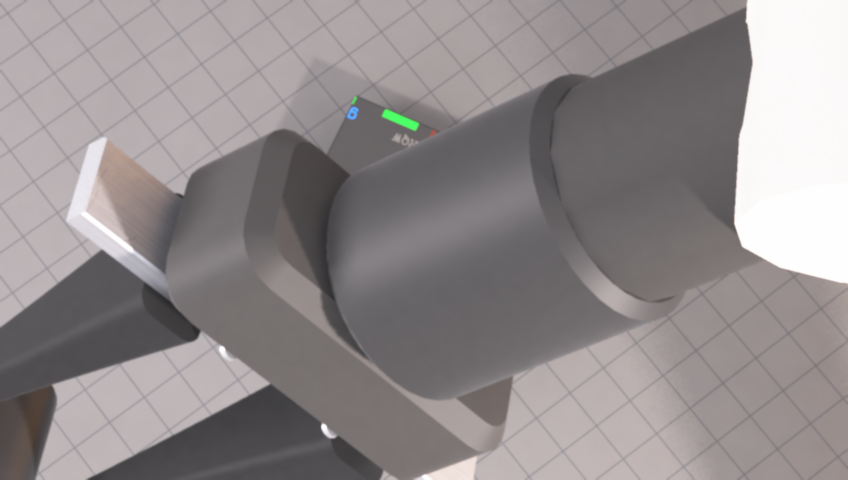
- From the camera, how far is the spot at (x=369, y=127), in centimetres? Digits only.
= 106.8
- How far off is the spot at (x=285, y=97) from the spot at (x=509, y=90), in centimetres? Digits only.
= 9.3
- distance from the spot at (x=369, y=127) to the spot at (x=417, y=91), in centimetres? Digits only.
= 4.2
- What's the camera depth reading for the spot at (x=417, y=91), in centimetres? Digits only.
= 110.2
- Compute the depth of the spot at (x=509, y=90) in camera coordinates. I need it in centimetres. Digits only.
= 110.2
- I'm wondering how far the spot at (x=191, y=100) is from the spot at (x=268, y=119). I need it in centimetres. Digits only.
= 3.3
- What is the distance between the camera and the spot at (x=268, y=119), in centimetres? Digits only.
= 109.8
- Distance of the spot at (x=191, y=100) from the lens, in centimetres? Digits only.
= 110.1
